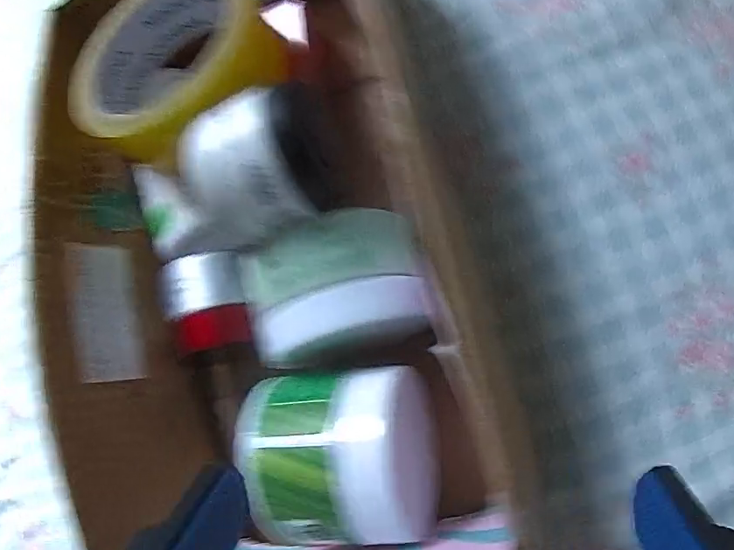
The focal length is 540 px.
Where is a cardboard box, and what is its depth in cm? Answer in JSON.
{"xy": [129, 420], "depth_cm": 23.1}
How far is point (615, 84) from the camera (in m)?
0.267
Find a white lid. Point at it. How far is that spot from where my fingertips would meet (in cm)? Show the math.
Where the fingertips would meet: pixel (438, 478), depth ≈ 12.9 cm
White lid: pixel (381, 432), depth ≈ 20.4 cm
Forward = object depth - fingertip depth = 20.4 - 12.9 = 7.5 cm
Right of the fingertips ≈ -2.1 cm
Down from the fingertips ≈ 0.3 cm
Straight-line distance = √(forward² + right² + down²) = √(7.5² + (-2.1)² + 0.3²) = 7.8 cm
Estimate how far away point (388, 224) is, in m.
0.225
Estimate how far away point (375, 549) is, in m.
0.218
